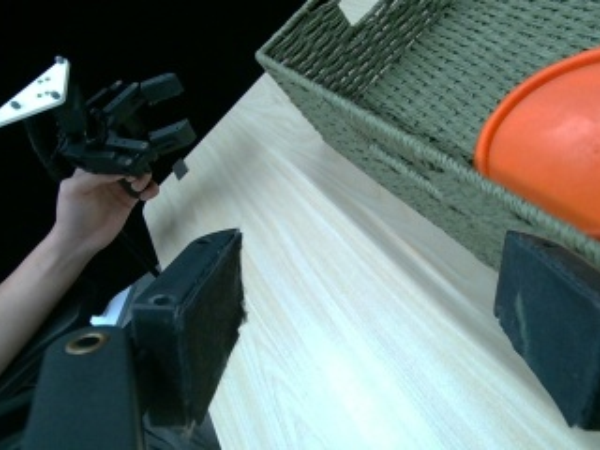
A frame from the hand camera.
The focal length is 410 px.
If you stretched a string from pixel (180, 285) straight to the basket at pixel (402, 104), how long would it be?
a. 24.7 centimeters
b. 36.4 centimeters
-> b
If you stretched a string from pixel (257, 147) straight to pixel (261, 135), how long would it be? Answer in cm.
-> 1.8 centimeters
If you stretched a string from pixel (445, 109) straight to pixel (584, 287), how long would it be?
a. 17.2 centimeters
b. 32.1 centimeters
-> b
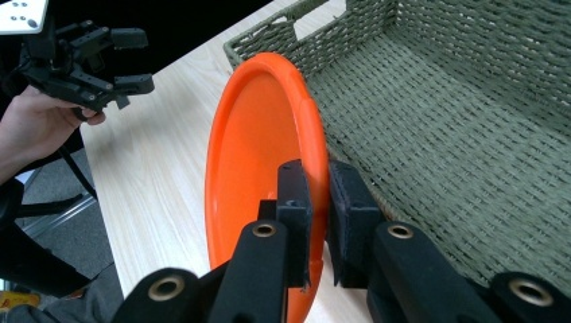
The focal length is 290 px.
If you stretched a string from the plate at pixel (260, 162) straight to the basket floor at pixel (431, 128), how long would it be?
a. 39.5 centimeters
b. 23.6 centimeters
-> b
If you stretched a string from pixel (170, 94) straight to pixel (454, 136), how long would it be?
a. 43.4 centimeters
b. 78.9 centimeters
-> a
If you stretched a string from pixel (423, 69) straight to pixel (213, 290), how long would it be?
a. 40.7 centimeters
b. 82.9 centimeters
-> a
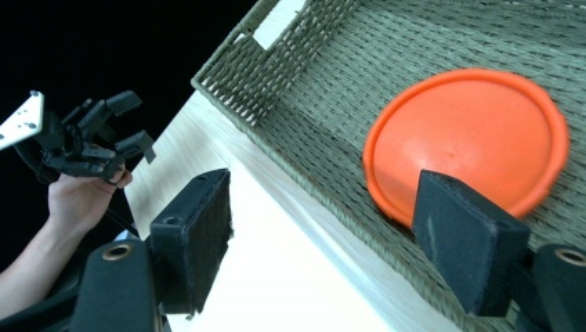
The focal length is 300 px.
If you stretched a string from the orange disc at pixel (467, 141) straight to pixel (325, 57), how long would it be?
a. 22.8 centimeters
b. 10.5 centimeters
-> a
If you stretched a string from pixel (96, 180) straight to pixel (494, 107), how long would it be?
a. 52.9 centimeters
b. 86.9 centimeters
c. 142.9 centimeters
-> a
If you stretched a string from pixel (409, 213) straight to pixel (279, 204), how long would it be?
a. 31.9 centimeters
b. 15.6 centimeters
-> b
